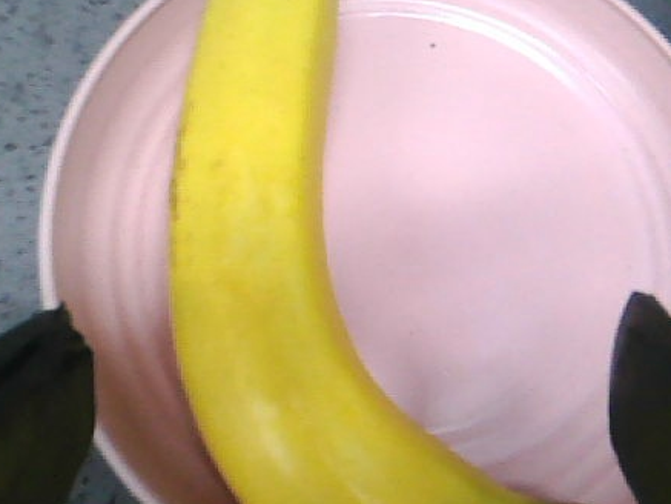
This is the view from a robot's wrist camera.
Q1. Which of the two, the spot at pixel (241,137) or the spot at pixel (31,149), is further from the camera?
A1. The spot at pixel (31,149)

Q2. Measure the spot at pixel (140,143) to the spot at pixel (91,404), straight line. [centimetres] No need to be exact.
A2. Approximately 12 cm

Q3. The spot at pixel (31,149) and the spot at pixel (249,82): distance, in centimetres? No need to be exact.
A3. Approximately 8 cm

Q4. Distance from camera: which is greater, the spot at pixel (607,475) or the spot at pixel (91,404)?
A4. The spot at pixel (607,475)

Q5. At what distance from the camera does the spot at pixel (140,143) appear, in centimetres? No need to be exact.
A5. Approximately 21 cm

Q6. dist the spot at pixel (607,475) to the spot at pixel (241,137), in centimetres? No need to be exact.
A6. Approximately 13 cm

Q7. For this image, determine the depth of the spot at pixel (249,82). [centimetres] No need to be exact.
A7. Approximately 19 cm

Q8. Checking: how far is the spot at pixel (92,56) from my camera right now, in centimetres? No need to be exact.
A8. Approximately 23 cm

